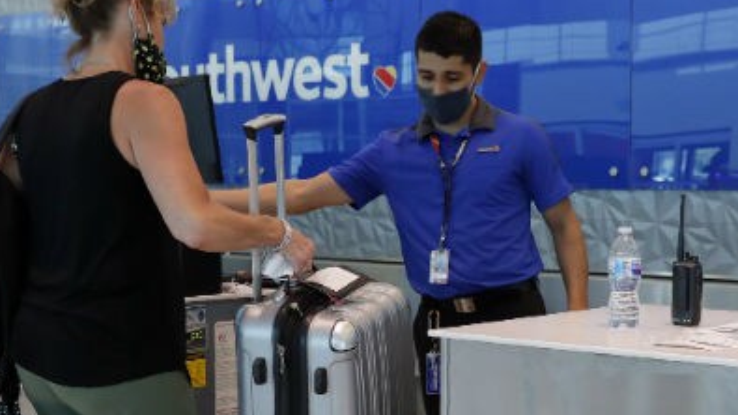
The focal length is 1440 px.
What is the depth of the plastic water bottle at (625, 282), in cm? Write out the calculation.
Edge pixels: (625, 224), (625, 327)
True size ≈ 19.5 cm
Apparent size = 327 - 224 = 103 px
Distance = focal length · true size / apparent size = 1440 · 19.5 / 103 = 272.6 cm
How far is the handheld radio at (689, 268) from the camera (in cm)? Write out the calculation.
Edge pixels: (686, 195), (685, 326)
True size ≈ 25.2 cm
Apparent size = √((686 - 685)² + (326 - 195)²) = 131 px
Distance = focal length · true size / apparent size = 1440 · 25.2 / 131 = 277.0 cm
